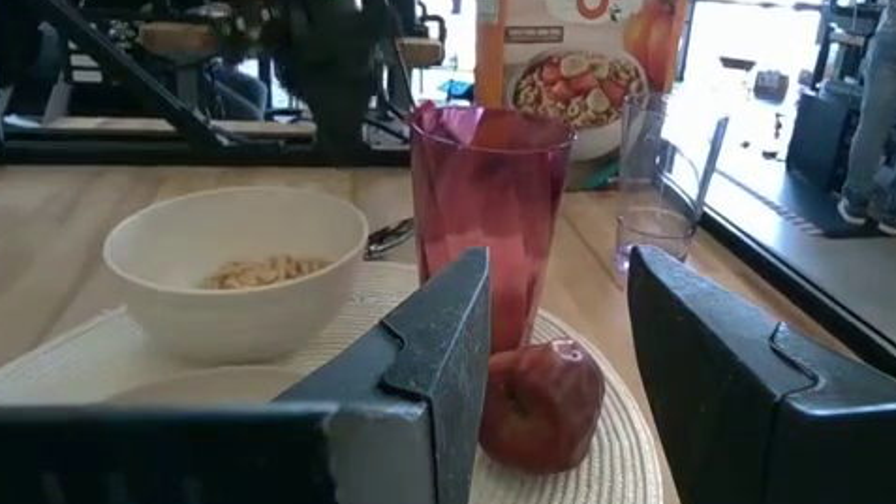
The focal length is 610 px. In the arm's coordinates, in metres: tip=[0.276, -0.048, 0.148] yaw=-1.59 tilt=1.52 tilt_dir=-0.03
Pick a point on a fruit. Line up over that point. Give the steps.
Fruit: pixel (545, 388)
Where the gripper would land: below the picture
Gap right in the picture ≈ 0.014 m
Gap up in the picture ≈ 0.091 m
Picture right, in the arm's axes = (cos(yaw), sin(yaw)) = (cos(-1.59), sin(-1.59)) = (-0.019, -1.000)
Picture up, in the arm's axes = (-sin(yaw), cos(yaw)) = (1.000, -0.019)
Move = gap right × picture right + gap up × picture up = 0.014 × (-0.019, -1.000) + 0.091 × (1.000, -0.019) = (0.091, -0.016) m
Target = tip + move = (0.276, -0.048) + (0.091, -0.016) = (0.367, -0.064) m
Length of the move = √(0.091² + (-0.016)²) = 0.092 m
Lined up before moving (within 0.02 m)? 0.092 ≥ 0.02, so no
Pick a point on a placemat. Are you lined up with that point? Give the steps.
Placemat: pixel (98, 360)
Where the gripper would land: below the picture
Gap right in the picture ≈ -0.182 m
Gap up in the picture ≈ 0.124 m
Picture right, in the arm's axes = (cos(yaw), sin(yaw)) = (cos(-1.59), sin(-1.59)) = (-0.019, -1.000)
Picture up, in the arm's axes = (-sin(yaw), cos(yaw)) = (1.000, -0.019)
Move = gap right × picture right + gap up × picture up = -0.182 × (-0.019, -1.000) + 0.124 × (1.000, -0.019) = (0.127, 0.180) m
Target = tip + move = (0.276, -0.048) + (0.127, 0.180) = (0.403, 0.132) m
Length of the move = √(0.127² + 0.180²) = 0.220 m
Lined up (within 0.02 m)? 0.220 ≥ 0.02, so no
